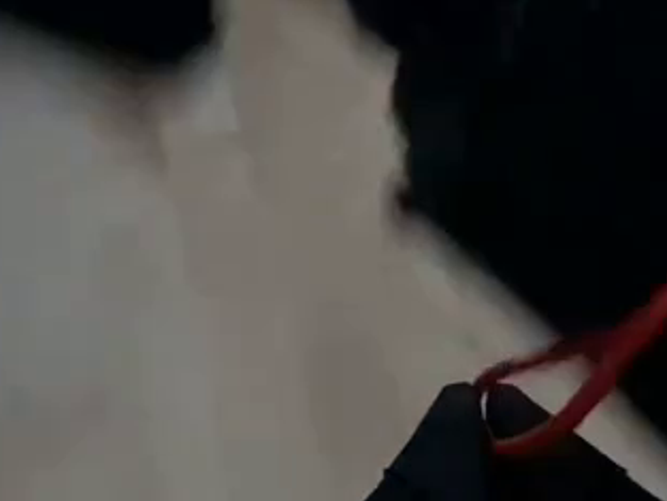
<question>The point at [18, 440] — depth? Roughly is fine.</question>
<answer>~30 centimetres</answer>
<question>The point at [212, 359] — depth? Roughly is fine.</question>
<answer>~33 centimetres</answer>
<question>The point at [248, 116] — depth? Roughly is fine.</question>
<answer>~42 centimetres</answer>
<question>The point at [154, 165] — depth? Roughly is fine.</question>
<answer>~40 centimetres</answer>
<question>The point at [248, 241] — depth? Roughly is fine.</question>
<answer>~37 centimetres</answer>
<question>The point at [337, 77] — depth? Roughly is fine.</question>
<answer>~45 centimetres</answer>
